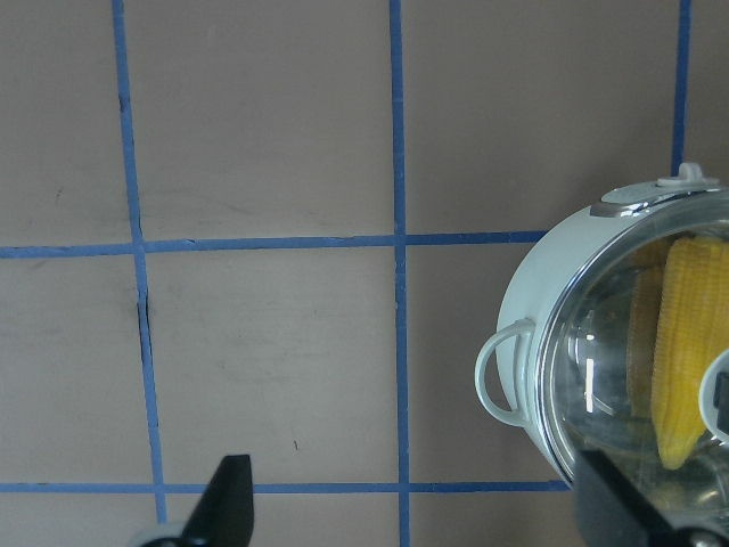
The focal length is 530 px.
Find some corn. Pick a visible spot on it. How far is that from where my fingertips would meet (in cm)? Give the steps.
Where the fingertips would meet: pixel (408, 464), depth ≈ 16.0 cm
Corn: pixel (691, 336), depth ≈ 38.2 cm
Ahead = object depth − fingertip depth = 38.2 − 16.0 = 22.2 cm
Right of the fingertips ≈ 22.3 cm
Down from the fingertips ≈ -1.2 cm
Total distance = √(ahead² + right² + down²) = √(22.2² + 22.3² + (-1.2)²) = 31.5 cm
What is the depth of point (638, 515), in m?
0.11
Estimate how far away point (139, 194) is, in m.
0.48
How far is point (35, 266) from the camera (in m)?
0.49
